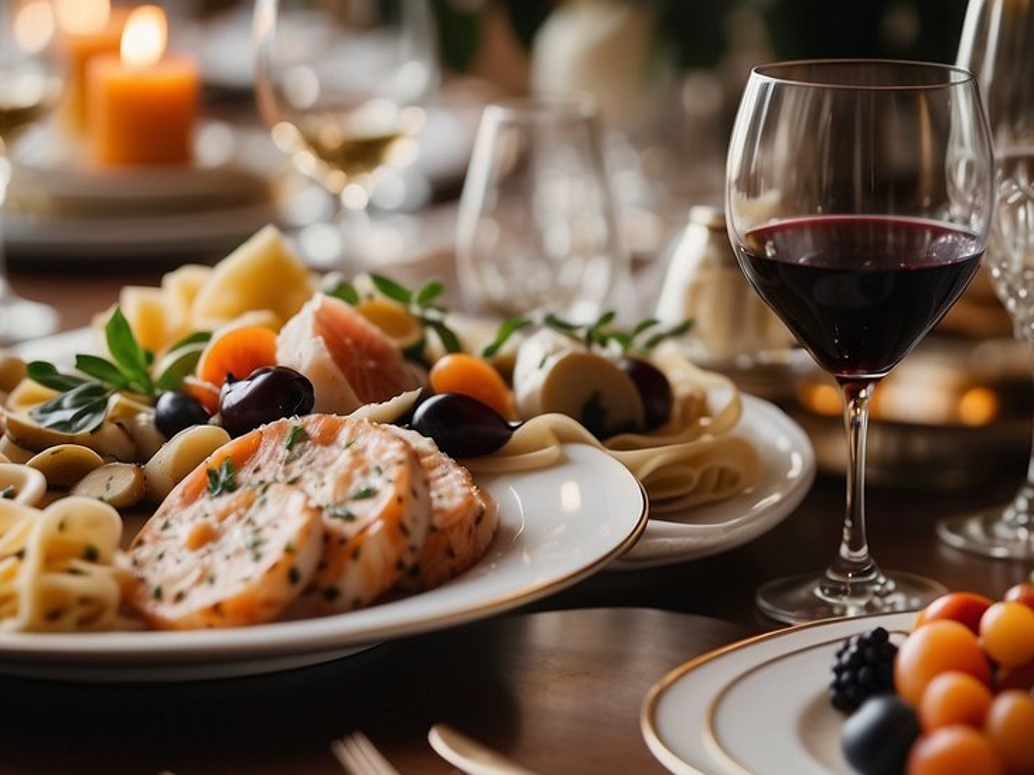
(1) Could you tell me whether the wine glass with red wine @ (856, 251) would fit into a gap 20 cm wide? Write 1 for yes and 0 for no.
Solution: 1
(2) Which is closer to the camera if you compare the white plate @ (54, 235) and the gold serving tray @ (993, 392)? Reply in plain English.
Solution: Between the white plate @ (54, 235) and the gold serving tray @ (993, 392), the one more in the foreground is the gold serving tray.
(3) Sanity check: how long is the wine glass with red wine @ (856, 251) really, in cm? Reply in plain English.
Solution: Lengthwise, the wine glass with red wine @ (856, 251) comes in at around 18.8 cm.
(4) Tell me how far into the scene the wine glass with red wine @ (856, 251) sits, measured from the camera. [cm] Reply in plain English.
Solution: The wine glass with red wine @ (856, 251) sits 103.3 cm from the camera.
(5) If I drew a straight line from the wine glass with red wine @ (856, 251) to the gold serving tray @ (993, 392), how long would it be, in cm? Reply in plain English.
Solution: The vector from the wine glass with red wine @ (856, 251) to the gold serving tray @ (993, 392) has a length of 27.9 cm.
